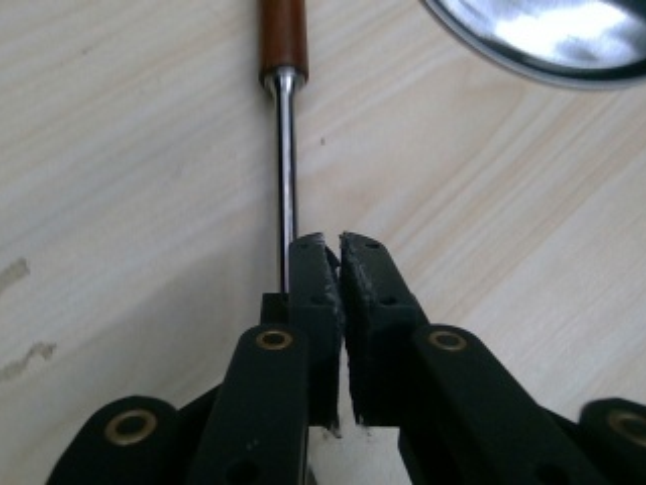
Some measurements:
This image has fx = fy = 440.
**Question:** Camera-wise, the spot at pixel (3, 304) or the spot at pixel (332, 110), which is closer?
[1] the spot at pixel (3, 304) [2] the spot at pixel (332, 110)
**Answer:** [1] the spot at pixel (3, 304)

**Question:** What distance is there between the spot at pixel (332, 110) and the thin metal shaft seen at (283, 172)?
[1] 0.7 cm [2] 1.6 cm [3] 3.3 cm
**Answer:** [3] 3.3 cm

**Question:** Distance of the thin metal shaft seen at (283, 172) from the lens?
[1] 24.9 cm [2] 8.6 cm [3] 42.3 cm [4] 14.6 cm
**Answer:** [4] 14.6 cm

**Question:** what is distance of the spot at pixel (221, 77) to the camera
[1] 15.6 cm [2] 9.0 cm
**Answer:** [1] 15.6 cm

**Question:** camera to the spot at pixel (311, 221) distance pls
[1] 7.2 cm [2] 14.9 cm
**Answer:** [2] 14.9 cm

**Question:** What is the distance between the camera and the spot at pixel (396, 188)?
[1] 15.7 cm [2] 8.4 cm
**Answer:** [1] 15.7 cm

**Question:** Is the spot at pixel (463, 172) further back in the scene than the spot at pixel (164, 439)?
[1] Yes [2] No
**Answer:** [1] Yes

